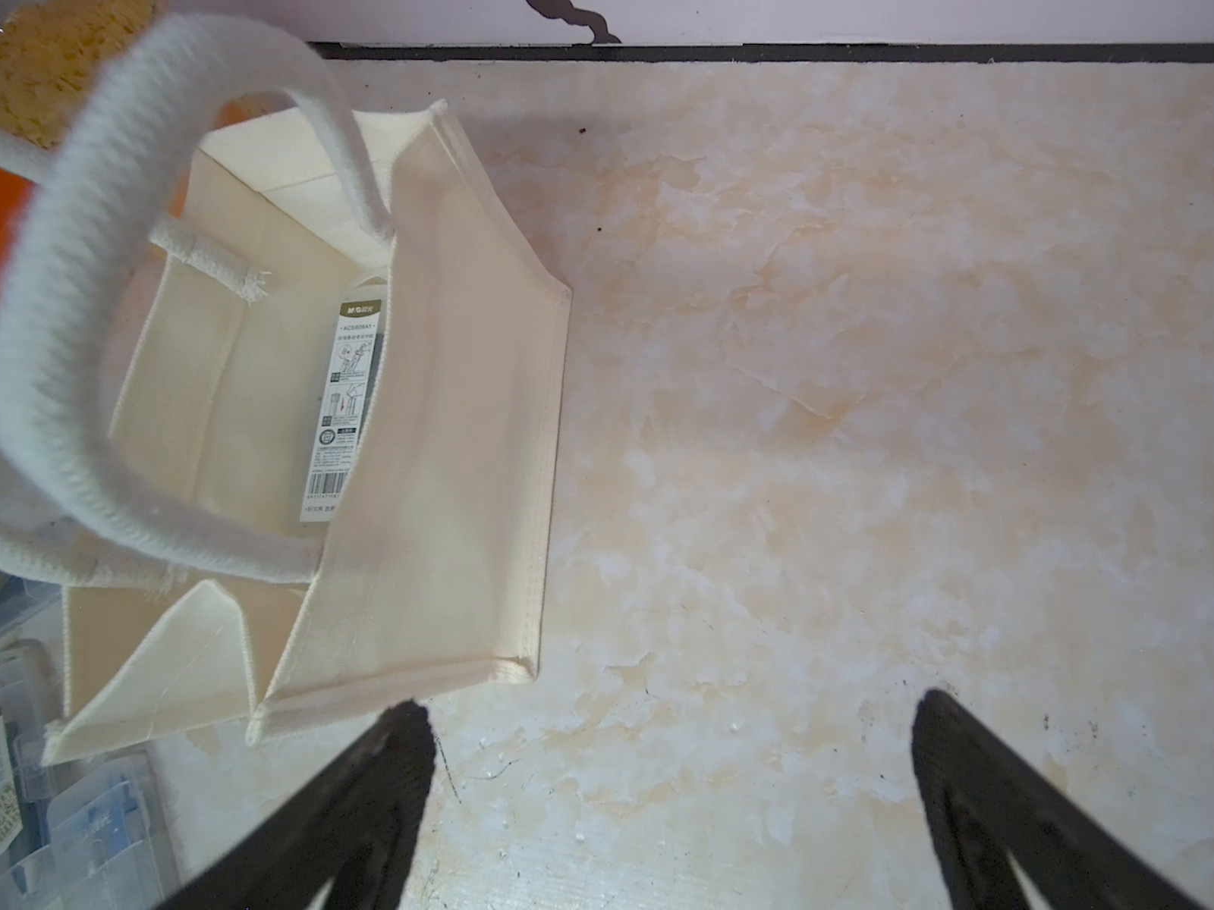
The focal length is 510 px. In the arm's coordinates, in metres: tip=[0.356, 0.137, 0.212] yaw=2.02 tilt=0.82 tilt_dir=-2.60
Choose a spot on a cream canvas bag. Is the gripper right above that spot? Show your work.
Cream canvas bag: pixel (288, 623)
Where the gripper would land: (712, 674)
Offset right in the picture ≈ -0.143 m
Offset up in the picture ≈ 0.020 m
Picture right, in the arm's axes = (cos(yaw), sin(yaw)) = (cos(2.02), sin(2.02)) = (-0.434, 0.901)
Picture up, in the arm's axes = (-sin(yaw), cos(yaw)) = (-0.901, -0.434)
Move = offset right · picture right + offset up · picture up = -0.143 · (-0.434, 0.901) + 0.020 · (-0.901, -0.434) = (0.044, -0.138) m
Goal = tip + move = (0.356, 0.137) + (0.044, -0.138) = (0.400, -0.001) m
Distance to move = √(0.044² + (-0.138)²) = 0.145 m
Lined up (within 0.02 m)? 0.145 ≥ 0.02, so no
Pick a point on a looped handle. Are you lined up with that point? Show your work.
Looped handle: pixel (202, 61)
Where the gripper would land: (712, 674)
Offset right in the picture ≈ -0.076 m
Offset up in the picture ≈ 0.100 m
Picture right, in the arm's axes = (cos(yaw), sin(yaw)) = (cos(2.02), sin(2.02)) = (-0.434, 0.901)
Picture up, in the arm's axes = (-sin(yaw), cos(yaw)) = (-0.901, -0.434)
Move = offset right · picture right + offset up · picture up = -0.076 · (-0.434, 0.901) + 0.100 · (-0.901, -0.434) = (-0.057, -0.112) m
Goal = tip + move = (0.356, 0.137) + (-0.057, -0.112) = (0.299, 0.025) m
Distance to move = √((-0.057)² + (-0.112)²) = 0.126 m
Lined up (within 0.02 m)? 0.126 ≥ 0.02, so no
